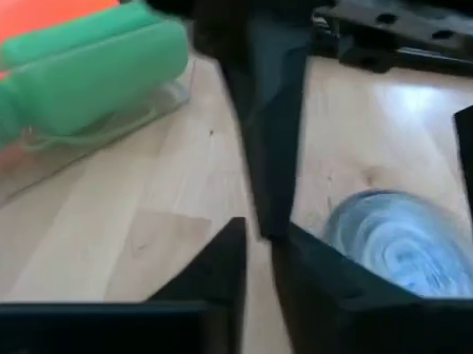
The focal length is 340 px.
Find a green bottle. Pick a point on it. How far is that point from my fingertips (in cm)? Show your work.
Where the fingertips would meet: pixel (255, 227), depth ≈ 11.0 cm
Green bottle: pixel (86, 64), depth ≈ 22.5 cm
Forward = object depth - fingertip depth = 22.5 - 11.0 = 11.5 cm
Right of the fingertips ≈ -10.1 cm
Down from the fingertips ≈ -8.8 cm
Total distance = √(forward² + right² + down²) = √(11.5² + (-10.1)² + (-8.8)²) = 17.7 cm
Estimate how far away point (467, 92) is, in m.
0.371
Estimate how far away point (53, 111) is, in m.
0.222
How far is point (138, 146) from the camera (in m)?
0.263
